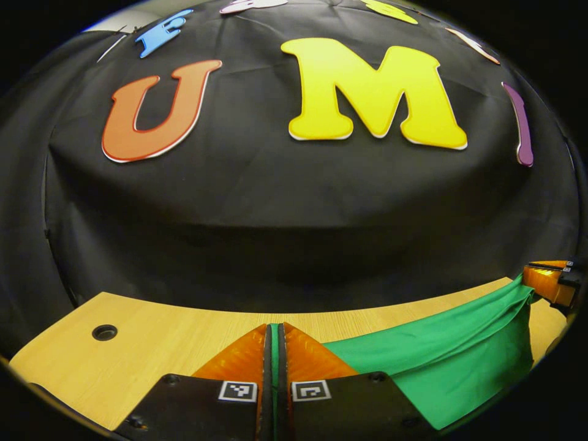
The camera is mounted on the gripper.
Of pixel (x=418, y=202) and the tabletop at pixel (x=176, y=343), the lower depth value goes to the tabletop at pixel (x=176, y=343).
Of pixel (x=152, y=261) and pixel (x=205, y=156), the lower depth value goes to pixel (x=205, y=156).
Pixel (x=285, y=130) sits 271 mm from the camera.
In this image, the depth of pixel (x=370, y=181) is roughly 289 mm.
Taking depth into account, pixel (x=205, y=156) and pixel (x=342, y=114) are 241 mm apart.
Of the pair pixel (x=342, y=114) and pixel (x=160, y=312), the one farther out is pixel (x=342, y=114).
